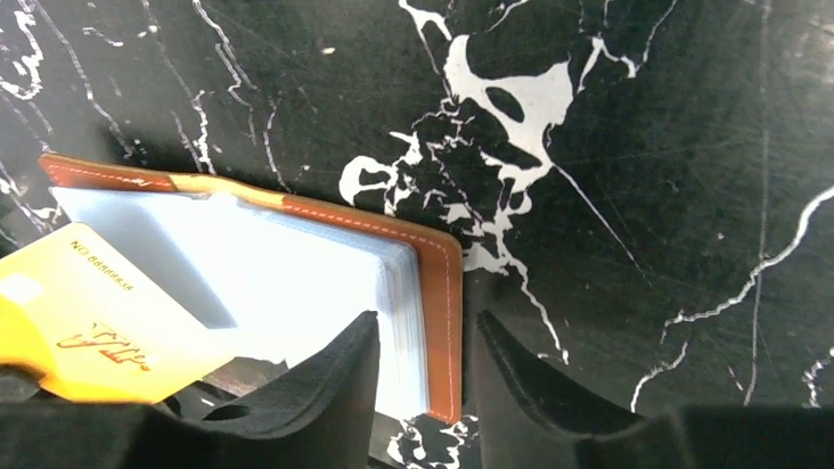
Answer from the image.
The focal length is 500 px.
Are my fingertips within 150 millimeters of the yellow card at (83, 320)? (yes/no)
Yes
